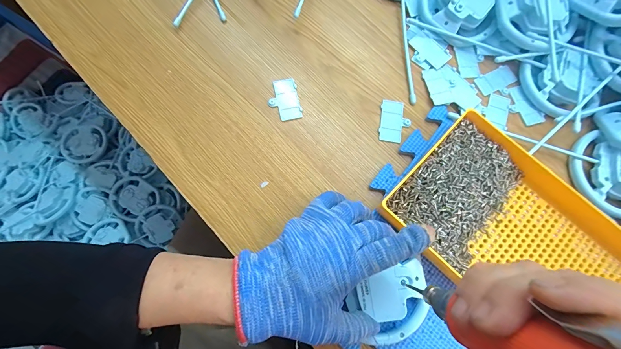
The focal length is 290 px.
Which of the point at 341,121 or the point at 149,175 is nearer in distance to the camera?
the point at 341,121

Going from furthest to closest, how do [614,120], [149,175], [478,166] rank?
[149,175] → [614,120] → [478,166]

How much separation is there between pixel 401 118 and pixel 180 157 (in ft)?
0.856

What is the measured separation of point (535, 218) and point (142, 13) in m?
0.534

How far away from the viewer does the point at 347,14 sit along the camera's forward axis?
393mm

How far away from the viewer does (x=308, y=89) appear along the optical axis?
1.167 feet

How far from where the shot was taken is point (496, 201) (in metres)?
0.299

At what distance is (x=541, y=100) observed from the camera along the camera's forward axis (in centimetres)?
35.7

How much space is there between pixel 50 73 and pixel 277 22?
3.418ft

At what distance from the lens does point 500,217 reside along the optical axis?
0.302m

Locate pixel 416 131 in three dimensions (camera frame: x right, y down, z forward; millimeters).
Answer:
(124, -50, 337)

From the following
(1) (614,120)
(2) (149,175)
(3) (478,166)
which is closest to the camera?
(3) (478,166)

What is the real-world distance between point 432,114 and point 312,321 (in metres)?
0.265

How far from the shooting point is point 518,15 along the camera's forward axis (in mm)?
349

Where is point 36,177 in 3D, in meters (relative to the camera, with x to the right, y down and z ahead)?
(-0.677, 0.008, 0.717)

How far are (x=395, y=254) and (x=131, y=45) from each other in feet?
1.311

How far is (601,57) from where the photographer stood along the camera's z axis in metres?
0.341

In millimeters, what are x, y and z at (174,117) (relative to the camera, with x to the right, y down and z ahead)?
(-159, -67, 339)

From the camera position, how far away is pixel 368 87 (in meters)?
0.360

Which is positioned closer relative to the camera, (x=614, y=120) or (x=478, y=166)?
(x=478, y=166)

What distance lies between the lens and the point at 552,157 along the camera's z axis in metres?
0.347

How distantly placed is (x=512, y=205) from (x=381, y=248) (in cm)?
18.3
